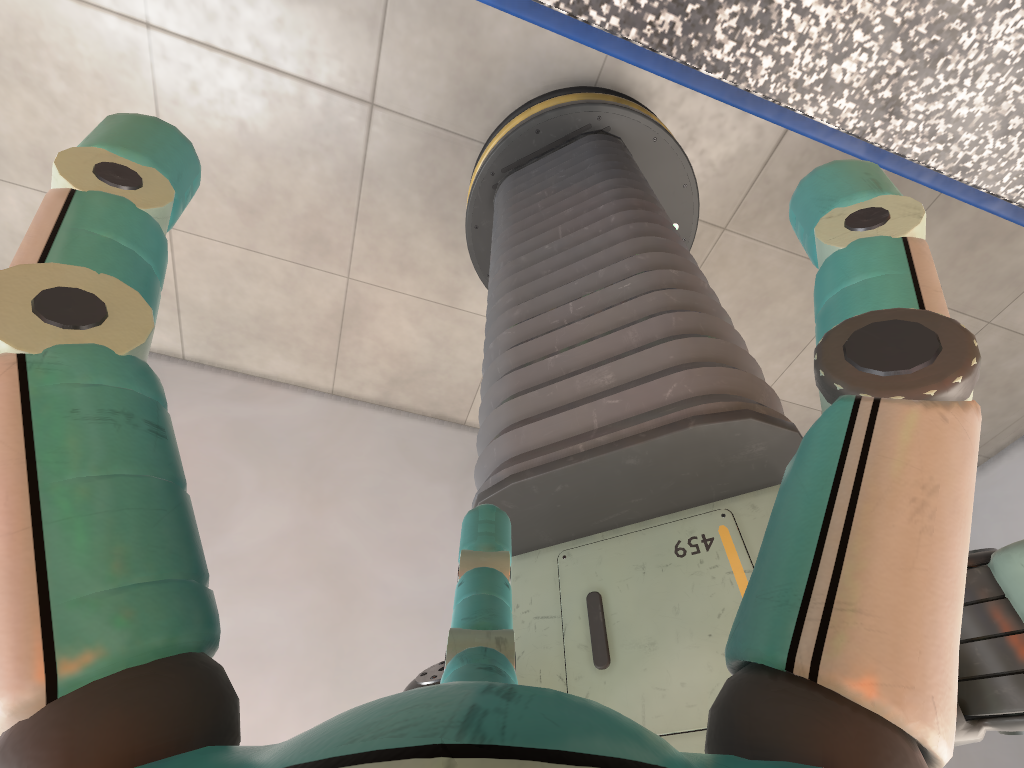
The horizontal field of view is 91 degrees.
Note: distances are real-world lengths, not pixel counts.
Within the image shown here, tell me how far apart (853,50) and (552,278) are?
0.371m

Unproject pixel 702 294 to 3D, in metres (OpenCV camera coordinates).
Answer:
(0.206, -0.097, 0.545)

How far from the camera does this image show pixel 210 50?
1.164m

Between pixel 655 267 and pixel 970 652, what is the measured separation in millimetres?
435

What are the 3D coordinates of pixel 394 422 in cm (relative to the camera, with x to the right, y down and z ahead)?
(-43.0, 14.1, 184.7)

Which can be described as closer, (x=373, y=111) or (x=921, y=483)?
(x=921, y=483)

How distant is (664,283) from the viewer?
56.9 cm

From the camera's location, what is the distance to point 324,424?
5.701 ft

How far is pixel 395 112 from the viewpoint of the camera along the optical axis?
4.091ft

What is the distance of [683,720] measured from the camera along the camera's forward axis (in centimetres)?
34.7

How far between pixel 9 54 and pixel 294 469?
1.208 metres

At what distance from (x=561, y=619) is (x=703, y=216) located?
4.219 feet

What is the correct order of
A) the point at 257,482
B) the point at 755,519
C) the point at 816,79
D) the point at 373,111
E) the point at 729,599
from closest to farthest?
the point at 729,599
the point at 755,519
the point at 816,79
the point at 373,111
the point at 257,482

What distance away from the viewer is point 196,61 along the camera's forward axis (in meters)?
1.178

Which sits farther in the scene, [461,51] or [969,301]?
[969,301]

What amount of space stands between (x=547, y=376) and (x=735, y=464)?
20.4 centimetres

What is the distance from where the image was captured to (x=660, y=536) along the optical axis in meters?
0.450

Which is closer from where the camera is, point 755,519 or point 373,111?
point 755,519

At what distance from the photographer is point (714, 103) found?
1233mm

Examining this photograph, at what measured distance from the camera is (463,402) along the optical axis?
1875 millimetres

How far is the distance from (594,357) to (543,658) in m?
0.283

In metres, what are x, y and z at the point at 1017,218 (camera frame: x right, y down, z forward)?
(0.620, -0.203, 0.619)

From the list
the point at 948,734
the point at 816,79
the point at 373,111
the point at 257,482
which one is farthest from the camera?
the point at 257,482
